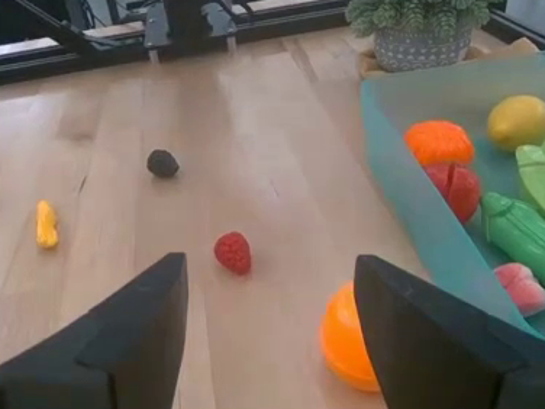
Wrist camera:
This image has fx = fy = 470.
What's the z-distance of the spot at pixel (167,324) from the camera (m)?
Roughly 0.080 m
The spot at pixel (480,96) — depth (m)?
Roughly 0.399 m
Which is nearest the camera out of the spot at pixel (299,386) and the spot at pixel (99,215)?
The spot at pixel (299,386)
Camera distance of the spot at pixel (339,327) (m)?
Roughly 0.238 m
